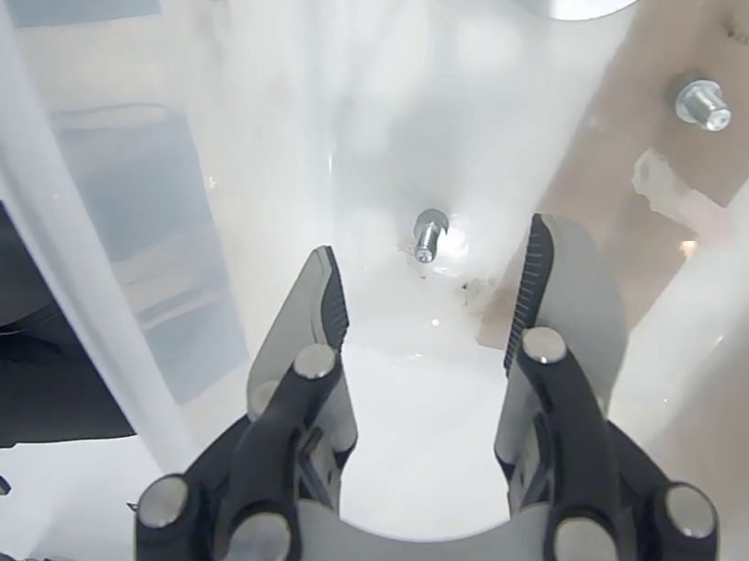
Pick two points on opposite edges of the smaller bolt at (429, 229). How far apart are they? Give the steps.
Actual span ~ 2.1 cm
Opposite edges: (416, 260), (438, 210)
Span in the image = sqrt((438 - 416)**2 + (260 - 210)**2) = 55 px
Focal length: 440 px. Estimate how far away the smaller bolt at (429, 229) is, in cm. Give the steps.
Depth = focal length * actual span / span in the image = 440 * 2.1 / 55 = 16.8 cm
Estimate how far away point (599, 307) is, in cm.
9.6
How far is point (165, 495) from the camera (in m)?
0.069
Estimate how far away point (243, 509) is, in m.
0.064
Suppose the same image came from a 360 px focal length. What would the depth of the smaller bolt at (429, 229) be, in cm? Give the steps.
Depth = focal length * actual span / span in the image = 360 * 2.1 / 55 = 13.7 cm
